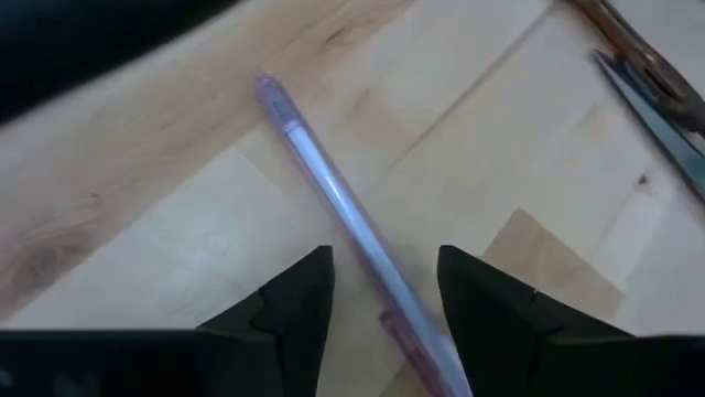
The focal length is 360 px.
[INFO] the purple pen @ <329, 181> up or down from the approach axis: up
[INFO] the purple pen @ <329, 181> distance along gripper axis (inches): 0.6
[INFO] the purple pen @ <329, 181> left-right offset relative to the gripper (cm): 1.8 to the left
